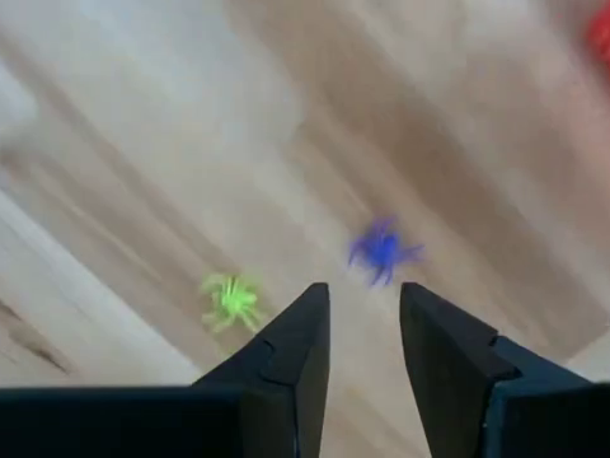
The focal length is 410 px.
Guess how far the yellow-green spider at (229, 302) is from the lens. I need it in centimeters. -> 20.1 centimeters
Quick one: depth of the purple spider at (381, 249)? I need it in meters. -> 0.189 meters
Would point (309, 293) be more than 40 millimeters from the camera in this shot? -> yes
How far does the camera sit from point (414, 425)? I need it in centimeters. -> 20.7 centimeters
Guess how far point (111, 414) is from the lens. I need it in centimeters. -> 3.6 centimeters
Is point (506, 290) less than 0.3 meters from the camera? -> yes
